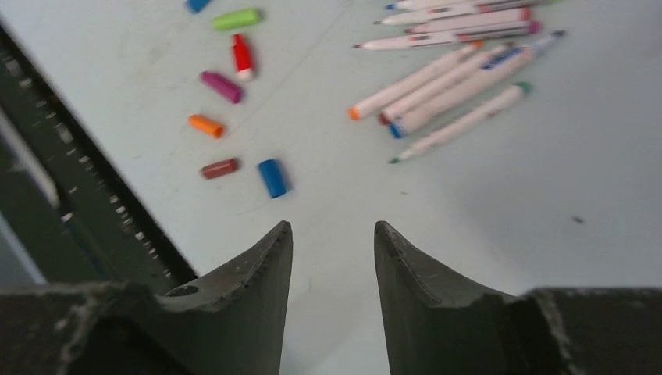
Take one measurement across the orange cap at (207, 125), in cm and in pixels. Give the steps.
Real span: about 3.3 cm
Edge pixels: (190, 117), (222, 133)
Apparent span = sqrt((222 - 190)^2 + (133 - 117)^2) = 36 px
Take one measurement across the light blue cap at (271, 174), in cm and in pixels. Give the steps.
Real span: about 3.2 cm
Edge pixels: (265, 160), (280, 195)
Apparent span = sqrt((280 - 265)^2 + (195 - 160)^2) = 38 px
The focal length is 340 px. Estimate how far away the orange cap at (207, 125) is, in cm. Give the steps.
Depth = focal length * real span / apparent span = 340 * 3.3 / 36 = 31.2 cm
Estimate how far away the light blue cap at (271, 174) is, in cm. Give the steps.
Depth = focal length * real span / apparent span = 340 * 3.2 / 38 = 28.6 cm
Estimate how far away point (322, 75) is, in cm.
28.4
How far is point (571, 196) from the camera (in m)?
0.24
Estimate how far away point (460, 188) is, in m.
0.26
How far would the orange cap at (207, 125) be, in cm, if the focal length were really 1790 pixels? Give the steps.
Depth = focal length * real span / apparent span = 1790 * 3.3 / 36 = 164.1 cm
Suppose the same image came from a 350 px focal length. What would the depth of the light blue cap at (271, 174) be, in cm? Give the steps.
Depth = focal length * real span / apparent span = 350 * 3.2 / 38 = 29.5 cm
